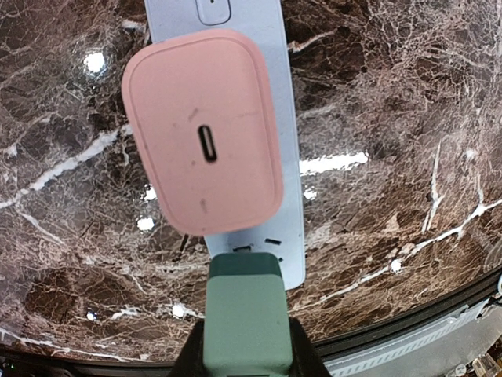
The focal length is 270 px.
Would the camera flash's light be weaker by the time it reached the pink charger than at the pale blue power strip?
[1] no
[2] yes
[1] no
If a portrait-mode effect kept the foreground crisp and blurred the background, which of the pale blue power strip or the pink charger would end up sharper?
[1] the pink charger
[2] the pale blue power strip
[1] the pink charger
